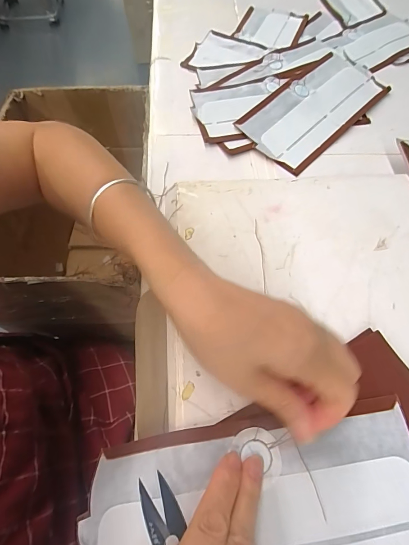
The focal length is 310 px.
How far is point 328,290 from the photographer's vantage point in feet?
0.94

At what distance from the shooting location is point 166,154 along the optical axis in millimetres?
394

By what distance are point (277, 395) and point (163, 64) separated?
49.8 cm

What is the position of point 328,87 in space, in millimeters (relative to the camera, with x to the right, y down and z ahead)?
(174, -260, 440)

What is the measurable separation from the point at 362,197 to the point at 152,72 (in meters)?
0.36

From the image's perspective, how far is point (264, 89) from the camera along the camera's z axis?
0.44 metres

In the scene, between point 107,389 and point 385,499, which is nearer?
point 385,499

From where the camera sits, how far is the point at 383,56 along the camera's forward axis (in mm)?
494

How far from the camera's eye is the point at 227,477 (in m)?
0.19

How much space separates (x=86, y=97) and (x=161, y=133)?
233mm

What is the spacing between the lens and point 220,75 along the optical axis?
1.503 ft

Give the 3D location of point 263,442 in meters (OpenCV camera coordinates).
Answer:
(0.042, 0.120, 0.221)

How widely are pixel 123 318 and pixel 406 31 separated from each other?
65.5 centimetres

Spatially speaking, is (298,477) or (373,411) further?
(373,411)

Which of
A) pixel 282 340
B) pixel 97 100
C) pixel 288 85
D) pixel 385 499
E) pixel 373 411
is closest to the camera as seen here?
pixel 282 340

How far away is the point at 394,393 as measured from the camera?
0.789 feet

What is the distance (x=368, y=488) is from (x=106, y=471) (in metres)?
0.18

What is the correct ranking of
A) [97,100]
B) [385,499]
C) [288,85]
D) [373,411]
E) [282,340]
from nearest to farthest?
[282,340] → [385,499] → [373,411] → [288,85] → [97,100]

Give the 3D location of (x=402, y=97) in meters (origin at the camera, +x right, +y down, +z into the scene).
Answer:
(0.290, -0.257, 0.460)

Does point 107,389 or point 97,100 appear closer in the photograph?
point 107,389

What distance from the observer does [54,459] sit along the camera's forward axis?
32.0 cm

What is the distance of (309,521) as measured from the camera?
20.0 centimetres

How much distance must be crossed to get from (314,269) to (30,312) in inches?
14.71
